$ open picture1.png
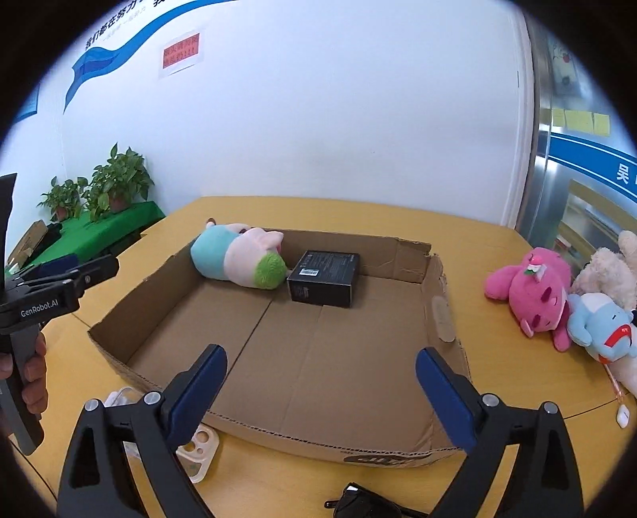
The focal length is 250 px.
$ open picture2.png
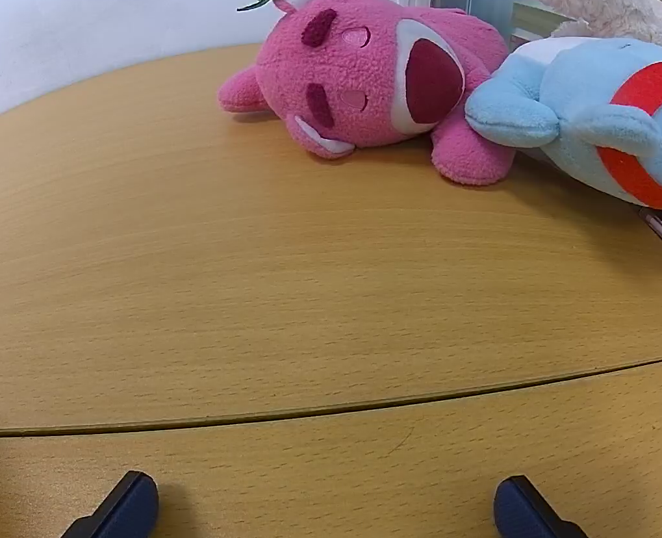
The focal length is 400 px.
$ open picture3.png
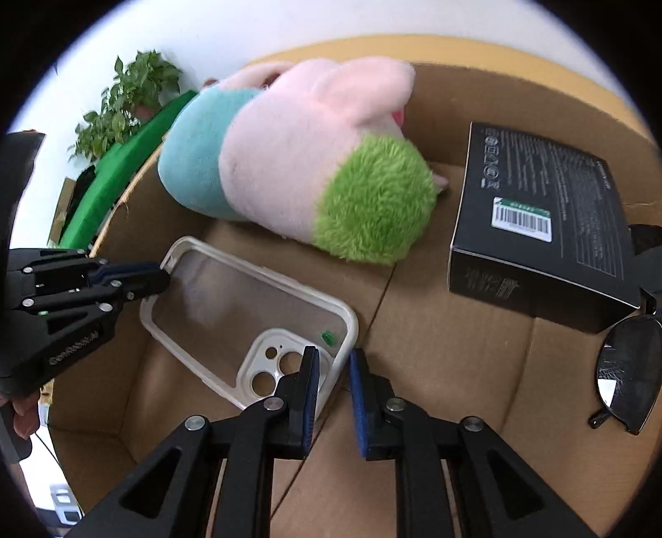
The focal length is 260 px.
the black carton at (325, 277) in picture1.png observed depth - 15 inches
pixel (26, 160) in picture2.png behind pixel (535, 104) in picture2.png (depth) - 5 inches
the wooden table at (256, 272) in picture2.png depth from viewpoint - 7 inches
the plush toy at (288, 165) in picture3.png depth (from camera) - 4 inches
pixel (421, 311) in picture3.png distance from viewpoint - 5 inches
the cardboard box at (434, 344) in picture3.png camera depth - 5 inches
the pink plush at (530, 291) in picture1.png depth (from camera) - 12 inches
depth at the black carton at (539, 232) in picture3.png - 3 inches
